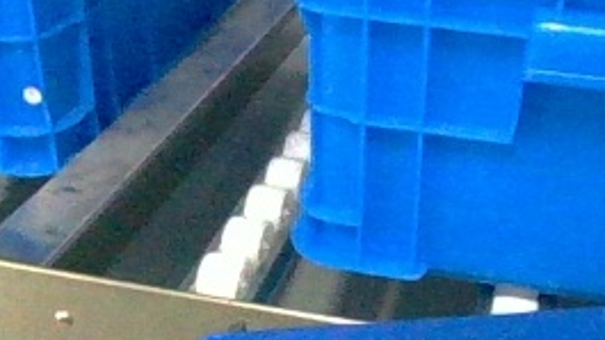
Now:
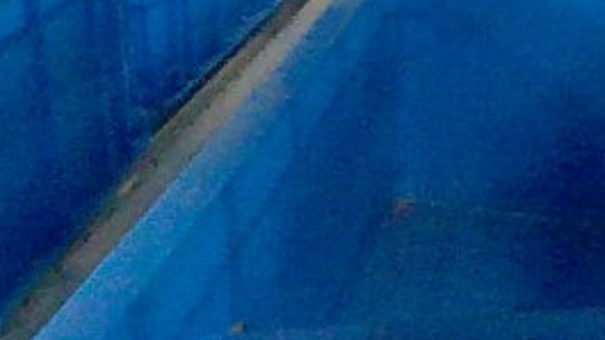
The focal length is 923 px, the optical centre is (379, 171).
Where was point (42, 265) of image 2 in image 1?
[197, 37]
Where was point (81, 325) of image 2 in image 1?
out of view
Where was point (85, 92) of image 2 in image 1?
out of view
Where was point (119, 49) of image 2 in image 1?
out of view
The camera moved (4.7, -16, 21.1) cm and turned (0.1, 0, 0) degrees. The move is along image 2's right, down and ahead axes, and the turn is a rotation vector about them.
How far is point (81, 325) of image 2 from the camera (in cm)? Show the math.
Same point in image 1: out of view, so can't triangulate
Depth: about 21.9 cm
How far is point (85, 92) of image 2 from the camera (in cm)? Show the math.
Same point in image 1: out of view, so can't triangulate
Depth: about 55.0 cm
